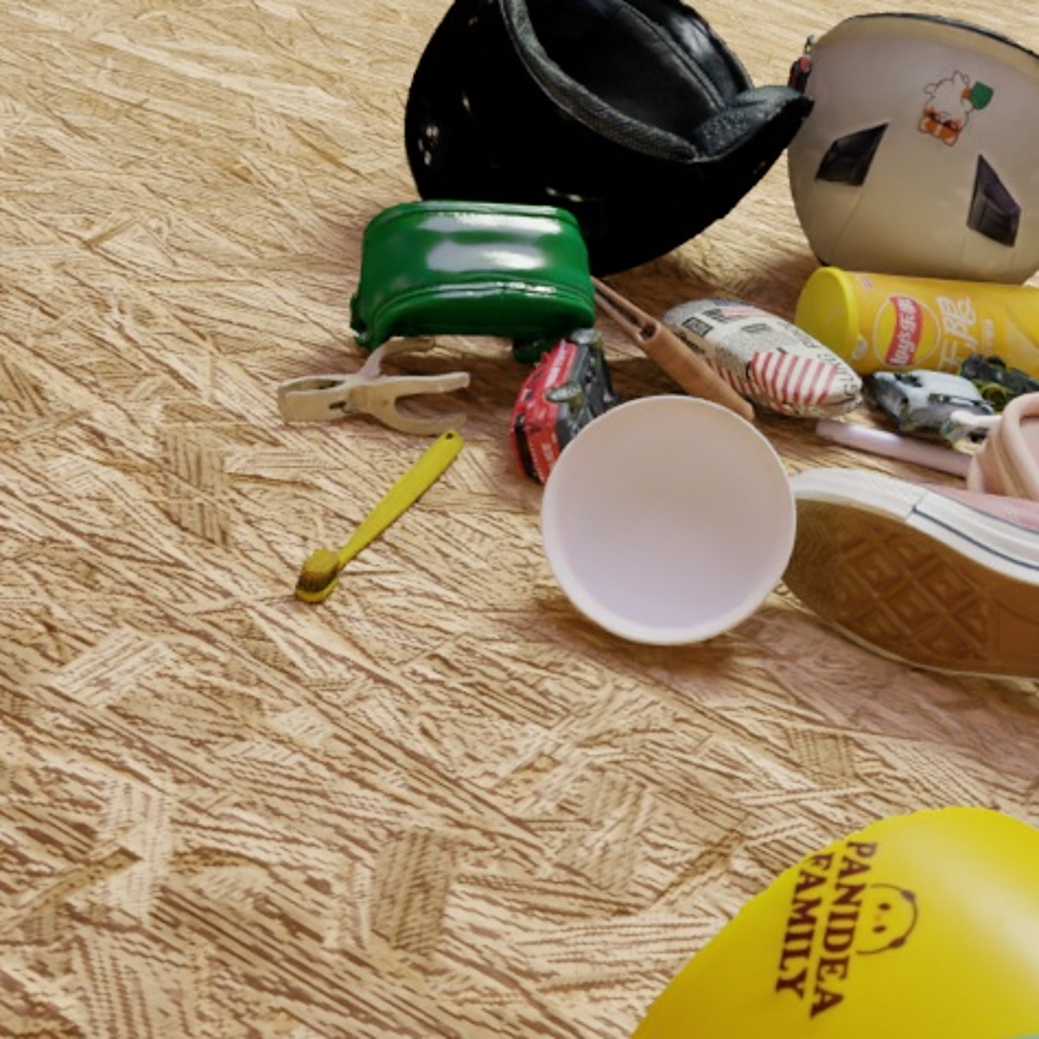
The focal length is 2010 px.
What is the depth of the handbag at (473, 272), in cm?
115.0
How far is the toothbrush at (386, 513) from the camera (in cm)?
98.7
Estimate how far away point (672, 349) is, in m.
1.18
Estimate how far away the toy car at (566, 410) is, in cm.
109.7
